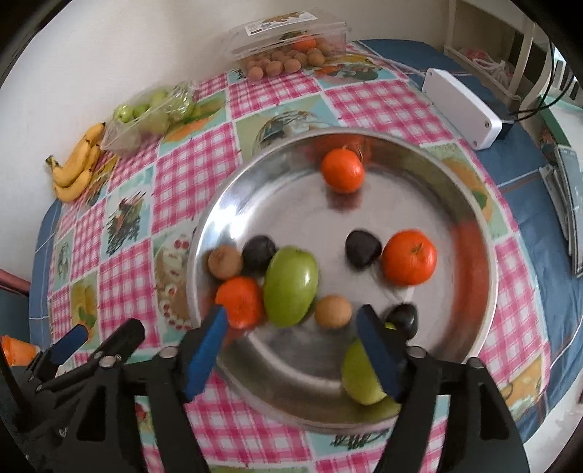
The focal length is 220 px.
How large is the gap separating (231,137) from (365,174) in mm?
163

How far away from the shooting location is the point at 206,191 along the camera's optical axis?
222 millimetres

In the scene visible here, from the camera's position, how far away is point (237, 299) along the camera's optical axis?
0.485 ft

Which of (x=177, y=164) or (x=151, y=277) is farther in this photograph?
(x=177, y=164)

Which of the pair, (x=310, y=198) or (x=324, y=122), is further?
(x=324, y=122)

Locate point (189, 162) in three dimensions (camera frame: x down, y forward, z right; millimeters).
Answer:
(-109, 242, -126)

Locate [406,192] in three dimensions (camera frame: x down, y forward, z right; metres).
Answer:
(-0.050, 0.170, 0.100)

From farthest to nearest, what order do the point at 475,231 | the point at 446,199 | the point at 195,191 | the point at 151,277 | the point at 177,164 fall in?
the point at 177,164 > the point at 195,191 > the point at 151,277 > the point at 446,199 > the point at 475,231

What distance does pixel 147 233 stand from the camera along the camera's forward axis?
0.736ft

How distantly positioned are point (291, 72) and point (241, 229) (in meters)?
0.270

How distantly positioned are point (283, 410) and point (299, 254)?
0.344 feet

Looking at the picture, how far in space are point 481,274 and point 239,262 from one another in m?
0.182

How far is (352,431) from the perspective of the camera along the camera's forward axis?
0.101m

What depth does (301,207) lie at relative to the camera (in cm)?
19.0

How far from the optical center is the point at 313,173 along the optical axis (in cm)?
19.4

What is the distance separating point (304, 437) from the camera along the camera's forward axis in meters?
0.130

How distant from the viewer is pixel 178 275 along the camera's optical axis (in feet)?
0.650

